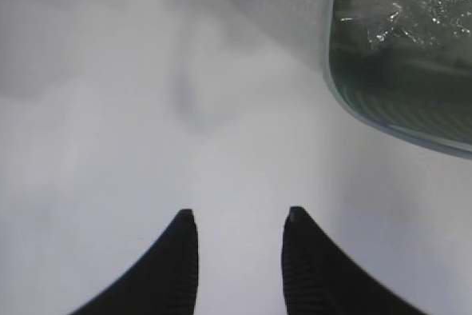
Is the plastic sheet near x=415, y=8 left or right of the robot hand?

I'm going with right.

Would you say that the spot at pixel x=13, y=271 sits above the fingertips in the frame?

No.

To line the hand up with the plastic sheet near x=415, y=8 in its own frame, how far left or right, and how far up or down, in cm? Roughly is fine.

Go 10 centimetres right and 5 centimetres up.

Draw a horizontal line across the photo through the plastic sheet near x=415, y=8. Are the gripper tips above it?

No.

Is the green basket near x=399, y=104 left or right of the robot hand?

I'm going with right.

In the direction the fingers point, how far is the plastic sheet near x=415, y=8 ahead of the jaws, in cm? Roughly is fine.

About 13 centimetres along the axis.

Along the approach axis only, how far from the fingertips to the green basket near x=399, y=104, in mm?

Around 136 millimetres to go.

